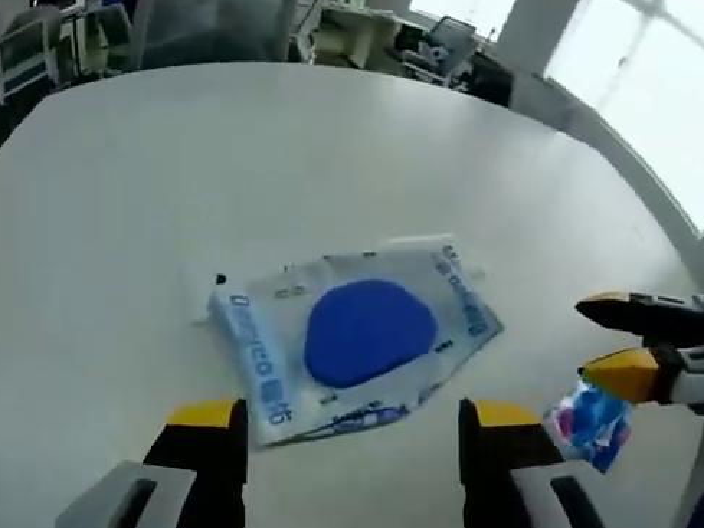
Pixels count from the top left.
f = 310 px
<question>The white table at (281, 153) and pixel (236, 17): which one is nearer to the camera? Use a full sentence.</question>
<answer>Comparing how far the white table at (281, 153) and pixel (236, 17) are from the camera, the nearer is the white table at (281, 153).</answer>
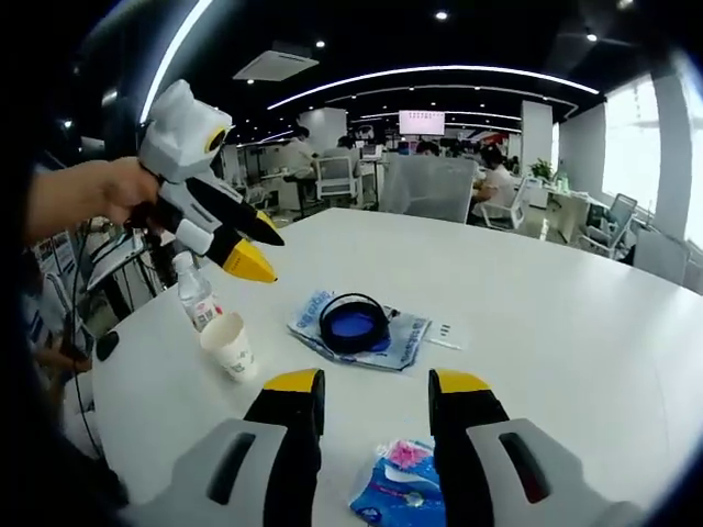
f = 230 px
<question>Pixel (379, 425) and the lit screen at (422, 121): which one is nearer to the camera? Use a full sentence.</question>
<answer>Comparing how far pixel (379, 425) and the lit screen at (422, 121) are from the camera, the nearer is pixel (379, 425).</answer>
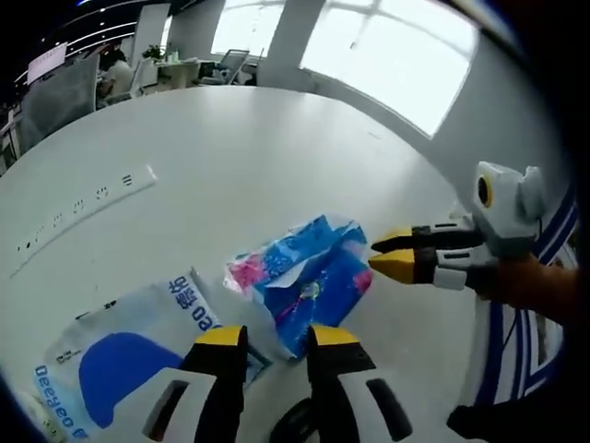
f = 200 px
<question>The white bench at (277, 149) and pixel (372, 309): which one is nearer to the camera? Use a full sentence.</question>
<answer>Comparing how far the white bench at (277, 149) and pixel (372, 309) are from the camera, the nearer is pixel (372, 309).</answer>
